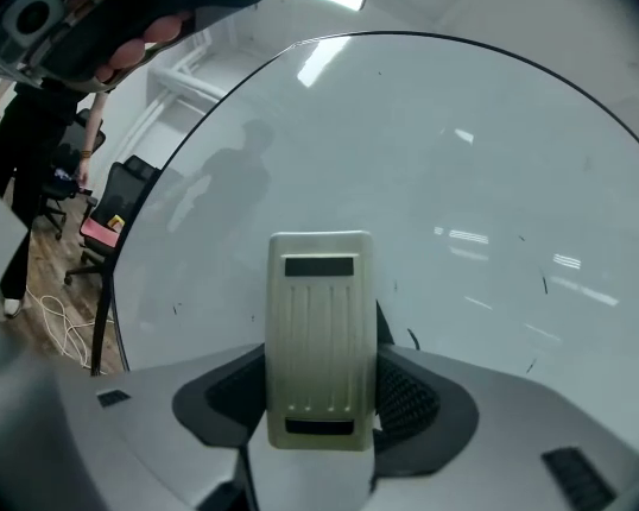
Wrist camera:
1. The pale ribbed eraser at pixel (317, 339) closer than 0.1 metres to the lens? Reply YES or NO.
YES
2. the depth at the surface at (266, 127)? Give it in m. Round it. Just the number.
0.22
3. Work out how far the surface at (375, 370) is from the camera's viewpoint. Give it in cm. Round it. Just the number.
7
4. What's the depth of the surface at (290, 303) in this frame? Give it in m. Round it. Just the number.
0.08
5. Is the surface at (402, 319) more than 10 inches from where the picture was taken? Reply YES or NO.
NO
